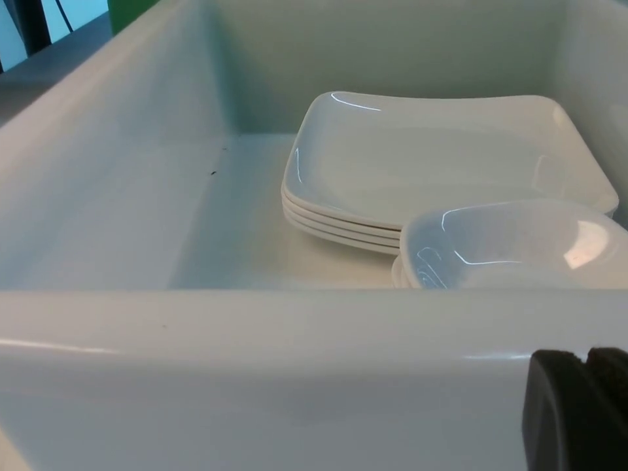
Tell me the distance from the viewpoint to the spot at pixel (134,337).
=> ~154 millimeters.
Tell me the distance from the viewpoint to the spot at pixel (230,165).
=> ~554 millimeters.
Tell me the distance from the viewpoint to the spot at pixel (333,204).
=> ~413 millimeters.
Tell me the distance from the viewpoint to the spot at pixel (40,19).
=> ~1064 millimeters.
Tell me the distance from the viewpoint to the spot at pixel (392,226).
=> ~379 millimeters.
Tell me the distance from the viewpoint to the spot at pixel (585,122).
=> ~512 millimeters.
How far off is the spot at pixel (116,314) from whoever took this picture?
=> ~161 millimeters.
Measure the spot at pixel (585,122) to the spot at pixel (333,204), straight line.
=> ~258 millimeters.
